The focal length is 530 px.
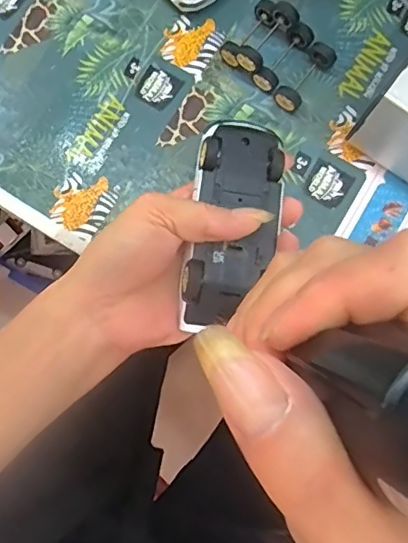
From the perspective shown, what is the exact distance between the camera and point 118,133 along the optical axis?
374mm

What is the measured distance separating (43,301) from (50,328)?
0.016 meters

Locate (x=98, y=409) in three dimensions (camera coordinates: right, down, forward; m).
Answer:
(-0.120, 0.153, 0.612)

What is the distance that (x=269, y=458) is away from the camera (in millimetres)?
120

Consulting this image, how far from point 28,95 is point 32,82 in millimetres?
11

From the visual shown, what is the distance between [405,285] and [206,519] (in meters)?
0.415

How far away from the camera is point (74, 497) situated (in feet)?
1.641

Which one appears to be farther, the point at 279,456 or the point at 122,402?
the point at 122,402

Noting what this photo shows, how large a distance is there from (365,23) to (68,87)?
0.226m

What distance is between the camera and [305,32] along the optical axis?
368 millimetres

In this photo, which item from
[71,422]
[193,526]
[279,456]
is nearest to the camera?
[279,456]

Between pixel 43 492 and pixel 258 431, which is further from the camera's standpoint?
pixel 43 492

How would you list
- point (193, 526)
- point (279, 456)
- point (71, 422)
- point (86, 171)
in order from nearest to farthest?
point (279, 456), point (86, 171), point (193, 526), point (71, 422)

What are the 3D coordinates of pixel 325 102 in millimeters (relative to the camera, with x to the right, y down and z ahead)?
(89, -124, 381)

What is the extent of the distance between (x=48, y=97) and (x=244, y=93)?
0.474 ft

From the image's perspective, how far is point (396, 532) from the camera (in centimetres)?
12.7

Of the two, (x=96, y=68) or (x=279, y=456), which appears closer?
(x=279, y=456)

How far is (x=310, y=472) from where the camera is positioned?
0.118m

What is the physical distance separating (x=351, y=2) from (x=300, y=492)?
377mm

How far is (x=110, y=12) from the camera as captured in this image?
1.258 feet

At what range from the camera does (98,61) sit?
0.379m

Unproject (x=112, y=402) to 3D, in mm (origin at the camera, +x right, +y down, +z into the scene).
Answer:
(-106, 149, 626)

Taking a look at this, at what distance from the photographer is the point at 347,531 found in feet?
0.406
